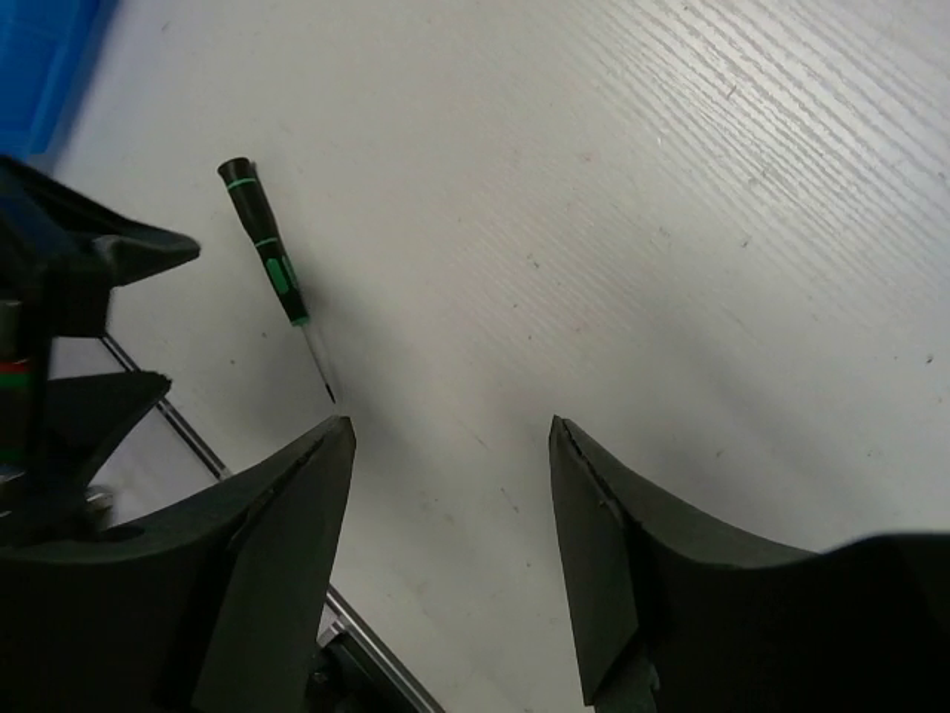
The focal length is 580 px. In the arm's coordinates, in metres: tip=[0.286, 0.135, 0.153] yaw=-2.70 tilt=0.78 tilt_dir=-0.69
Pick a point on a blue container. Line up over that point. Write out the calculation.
Blue container: pixel (45, 33)
Spot straight below the gripper: (579, 347)
Gap right in the image ≈ -0.308 m
Gap up in the image ≈ 0.167 m
Image right, in the arm's axes = (cos(yaw), sin(yaw)) = (cos(-2.70), sin(-2.70)) = (-0.904, -0.427)
Image up, in the arm's axes = (-sin(yaw), cos(yaw)) = (0.427, -0.904)
Move = gap right × image right + gap up × image up = -0.308 × (-0.904, -0.427) + 0.167 × (0.427, -0.904) = (0.350, -0.019) m
New position = tip + move = (0.286, 0.135) + (0.350, -0.019) = (0.636, 0.116) m
Length of the move = √(0.350² + (-0.019)²) = 0.351 m
Already lined up (within 0.02 m)? 0.351 ≥ 0.02, so no
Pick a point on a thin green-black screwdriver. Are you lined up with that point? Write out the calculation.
Thin green-black screwdriver: pixel (239, 174)
Spot straight below the gripper: (579, 347)
Gap right in the image ≈ -0.192 m
Gap up in the image ≈ 0.086 m
Image right, in the arm's axes = (cos(yaw), sin(yaw)) = (cos(-2.70), sin(-2.70)) = (-0.904, -0.427)
Image up, in the arm's axes = (-sin(yaw), cos(yaw)) = (0.427, -0.904)
Move = gap right × image right + gap up × image up = -0.192 × (-0.904, -0.427) + 0.086 × (0.427, -0.904) = (0.210, 0.004) m
New position = tip + move = (0.286, 0.135) + (0.210, 0.004) = (0.496, 0.139) m
Length of the move = √(0.210² + 0.004²) = 0.210 m
Lined up (within 0.02 m)? 0.210 ≥ 0.02, so no
